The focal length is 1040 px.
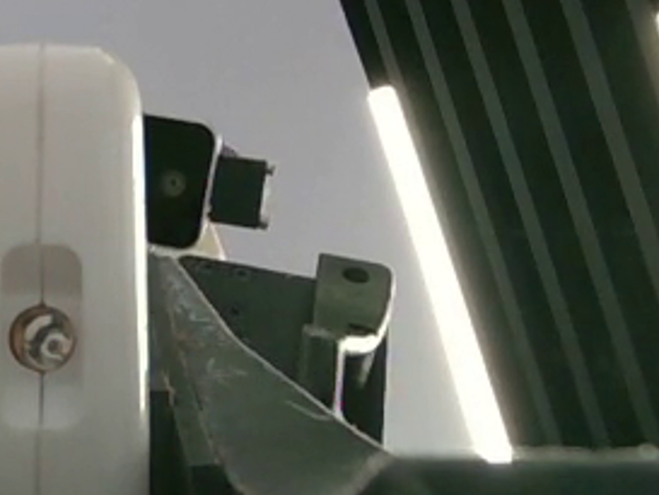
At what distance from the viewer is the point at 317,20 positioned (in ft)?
3.358

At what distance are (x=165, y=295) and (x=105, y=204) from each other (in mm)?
41

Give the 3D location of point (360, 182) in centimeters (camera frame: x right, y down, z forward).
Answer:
(2.6, -6.4, 103.9)

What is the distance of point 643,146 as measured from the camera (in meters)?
2.425

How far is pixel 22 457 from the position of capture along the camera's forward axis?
7.6 centimetres

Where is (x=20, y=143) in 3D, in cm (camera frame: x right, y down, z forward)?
(-2.5, -0.8, 8.1)

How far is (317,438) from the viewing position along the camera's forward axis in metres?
0.084

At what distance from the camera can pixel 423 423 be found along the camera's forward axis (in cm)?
105.5

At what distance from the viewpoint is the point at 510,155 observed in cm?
257.8

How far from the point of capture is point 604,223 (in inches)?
100.26

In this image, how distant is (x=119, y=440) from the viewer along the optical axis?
78 mm

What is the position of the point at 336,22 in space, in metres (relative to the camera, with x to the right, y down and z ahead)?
(0.005, -0.220, 1.033)

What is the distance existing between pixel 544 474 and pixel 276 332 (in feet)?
0.836

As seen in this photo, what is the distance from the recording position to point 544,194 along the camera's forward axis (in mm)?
2625
